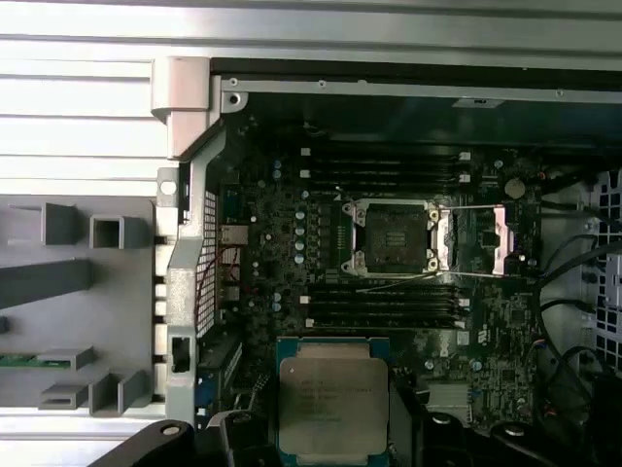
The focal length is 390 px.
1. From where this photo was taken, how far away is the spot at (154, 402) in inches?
about 15.1 in
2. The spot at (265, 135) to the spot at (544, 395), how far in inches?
about 14.4 in
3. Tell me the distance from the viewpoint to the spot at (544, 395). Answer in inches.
about 14.7 in
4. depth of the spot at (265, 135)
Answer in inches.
about 13.5 in
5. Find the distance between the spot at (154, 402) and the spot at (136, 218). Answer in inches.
about 7.3 in
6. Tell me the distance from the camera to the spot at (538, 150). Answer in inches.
about 14.6 in
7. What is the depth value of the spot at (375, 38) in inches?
about 15.2 in
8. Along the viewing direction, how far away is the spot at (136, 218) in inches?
about 14.5 in
